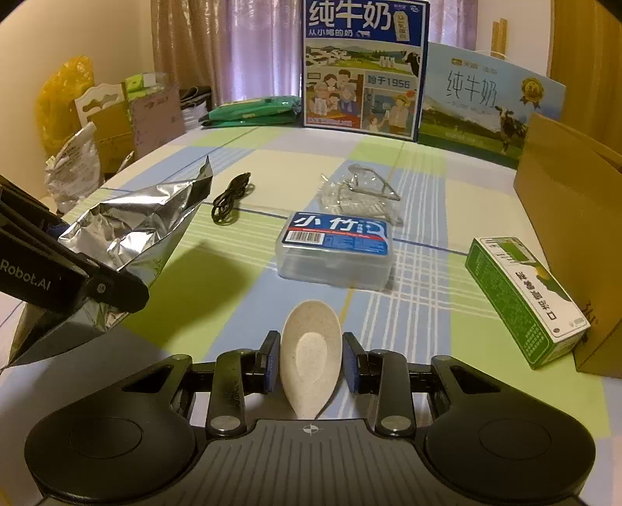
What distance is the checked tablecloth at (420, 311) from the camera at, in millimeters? 190 millimeters
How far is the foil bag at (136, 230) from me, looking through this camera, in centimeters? 14.1 centimeters
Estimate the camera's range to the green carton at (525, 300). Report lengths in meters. 0.155 meters
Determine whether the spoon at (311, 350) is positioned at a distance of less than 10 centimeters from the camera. no
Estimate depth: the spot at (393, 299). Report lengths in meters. 0.200 meters
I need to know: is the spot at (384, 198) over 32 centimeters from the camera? no
